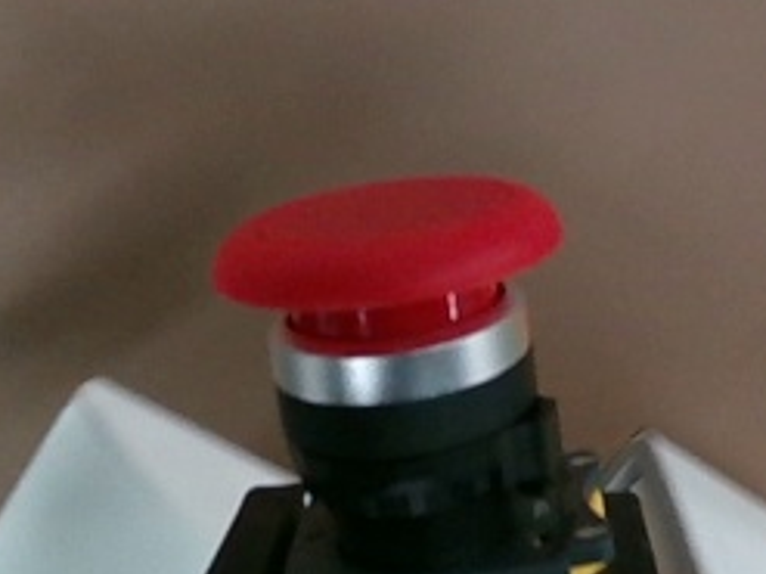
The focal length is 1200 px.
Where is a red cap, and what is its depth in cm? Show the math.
Position in the image: (386, 265)
Edge pixels: (215, 263), (531, 263)
Apparent size = 531 - 215 = 316 px
Actual size ≈ 3.5 cm
Depth = focal length · actual size / apparent size = 1200 · 3.5 / 316 = 13.3 cm
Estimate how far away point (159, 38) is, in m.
0.446
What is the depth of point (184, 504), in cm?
32.0
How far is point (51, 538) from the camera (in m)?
0.329
